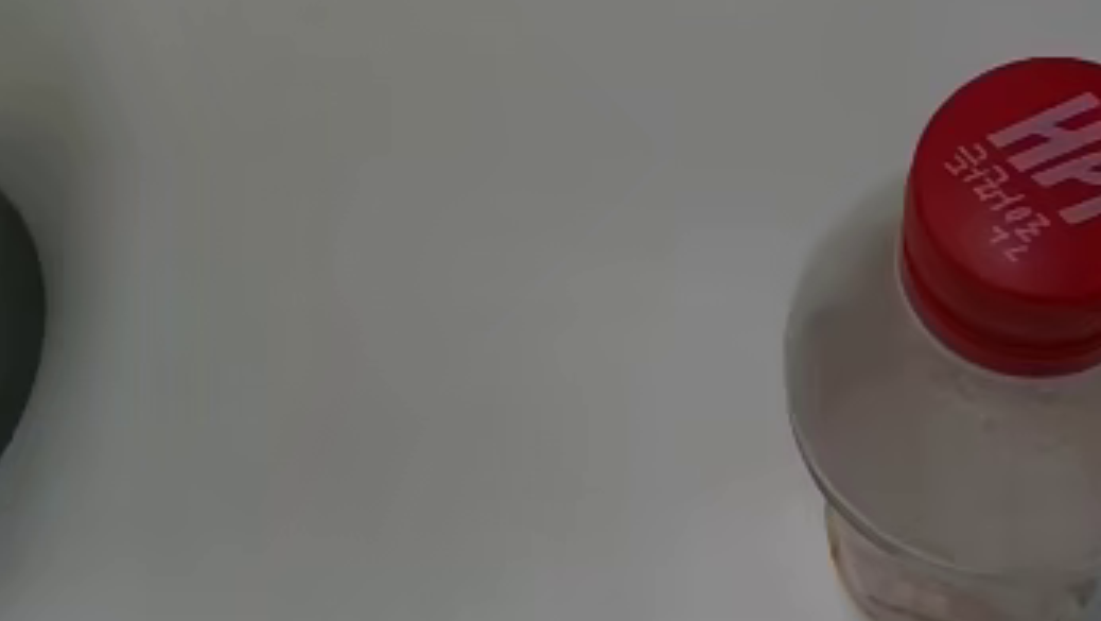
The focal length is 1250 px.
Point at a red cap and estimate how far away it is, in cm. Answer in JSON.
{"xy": [1029, 218], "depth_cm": 13.1}
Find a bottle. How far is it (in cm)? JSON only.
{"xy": [988, 386], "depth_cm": 15.7}
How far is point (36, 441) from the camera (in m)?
0.398
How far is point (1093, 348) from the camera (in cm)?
14.2
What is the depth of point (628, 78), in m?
0.387
